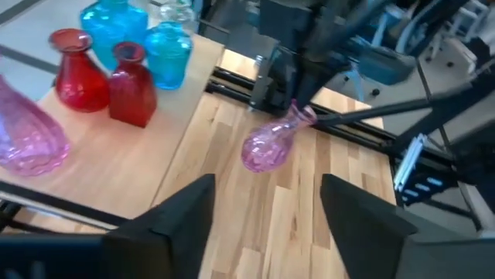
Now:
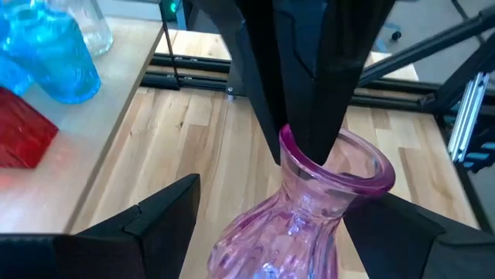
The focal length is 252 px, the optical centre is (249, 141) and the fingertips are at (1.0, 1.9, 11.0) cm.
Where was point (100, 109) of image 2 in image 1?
[183, 97]
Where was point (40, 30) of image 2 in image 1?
[173, 43]
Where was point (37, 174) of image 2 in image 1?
[146, 132]
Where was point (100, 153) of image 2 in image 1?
[185, 127]
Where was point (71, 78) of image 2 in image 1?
[174, 73]
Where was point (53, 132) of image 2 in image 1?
[155, 107]
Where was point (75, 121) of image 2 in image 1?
[168, 102]
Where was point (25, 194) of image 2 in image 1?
[139, 143]
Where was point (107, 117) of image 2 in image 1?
[188, 104]
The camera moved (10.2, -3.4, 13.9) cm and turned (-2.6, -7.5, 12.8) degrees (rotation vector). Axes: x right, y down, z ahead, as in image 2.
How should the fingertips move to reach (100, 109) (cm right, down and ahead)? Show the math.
Match in image 1: (183, 97)
Lens distortion: small
With the camera's turn undone = (183, 97) rotated by (2.6, 7.5, -12.8) degrees = (208, 98)
Disparity in x = 208 − 100 = 108 px
Pixels from centre = 208 − 249 = -41 px
Depth = (focal length × move right − pixels from centre × move ahead) / disparity = (252 × 10.2 − (-41) × 13.9) / 108 = (2570.4 − (-569.9)) / 108 = 3140.3 / 108 = 29.1 cm
Right of the camera = (x − centre x) × depth / focal length = (100 − 249) × 29.1 / 252 = -17.2 cm
Down from the camera = (y − centre y) × depth / focal length = (109 − 141) × 29.1 / 252 = -3.7 cm
From the fingertips = (right, down, depth) − fingertips = (-17.2, -3.7, 29.1) − (1.0, 1.9, 11.0) = (-18.2, -5.6, 18.1) cm
If I closed now, would that point be between the fingertips? no
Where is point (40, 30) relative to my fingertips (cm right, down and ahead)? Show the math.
Match in image 1: (173, 43)
Lens distortion: small
With the camera's turn undone = (173, 43) rotated by (2.6, 7.5, -12.8) degrees = (186, 49)
Disparity in x = 186 − 40 = 146 px
Pixels from centre = 186 − 249 = -63 px
Depth = (focal length × move right − pixels from centre × move ahead) / disparity = (252 × 10.2 − (-63) × 13.9) / 146 = (2570.4 − (-875.7)) / 146 = 3446.1 / 146 = 23.6 cm
Right of the camera ≈ -19.8 cm
Down from the camera ≈ -10.6 cm
From the fingertips = (right, down, depth) − fingertips = (-19.8, -10.6, 23.6) − (1.0, 1.9, 11.0) = (-20.8, -12.5, 12.6) cm
If I closed now, would that point be between the fingertips? no
